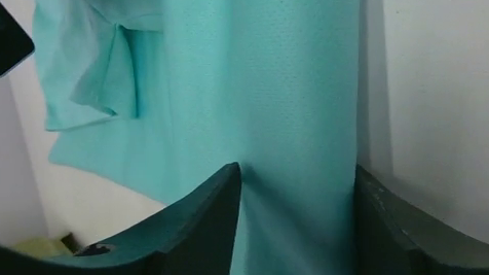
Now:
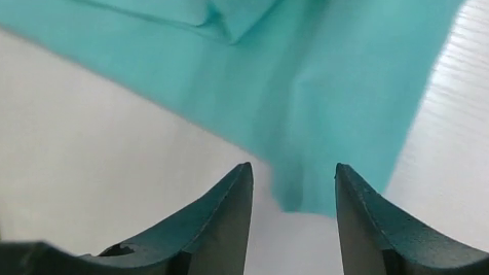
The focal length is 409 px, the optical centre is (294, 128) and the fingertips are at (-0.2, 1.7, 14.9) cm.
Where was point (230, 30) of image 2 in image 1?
[113, 111]
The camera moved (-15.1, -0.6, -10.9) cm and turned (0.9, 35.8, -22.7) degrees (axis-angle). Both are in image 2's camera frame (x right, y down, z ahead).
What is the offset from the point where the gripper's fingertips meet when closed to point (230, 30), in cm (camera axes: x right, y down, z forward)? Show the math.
In image 1: (113, 111)
Lens distortion: small
Without the rotation = (113, 111) rotated by (-0.9, -35.8, 22.7) degrees = (-342, -91)
Parallax in x = -342 - 230 = -572 px
Pixels from centre = -342 - 294 = -636 px
Depth = (focal length * move right - pixels from centre * move ahead) / parallax = (409 * (-15.1) - (-636) * (-10.9)) / (-572) = (-6175.9 - 6932.4) / (-572) = -13108.3 / (-572) = 22.9 cm
Right of the camera = (x - centre x) * depth / focal length = (230 - 294) * 22.9 / 409 = -3.6 cm
Down from the camera = (y - centre y) * depth / focal length = (30 - 128) * 22.9 / 409 = -5.5 cm
Offset = (right, down, depth) - fingertips = (-3.6, -5.5, 22.9) - (-0.2, 1.7, 14.9) = (-3.4, -7.2, 8.0) cm
Between the fingers? no
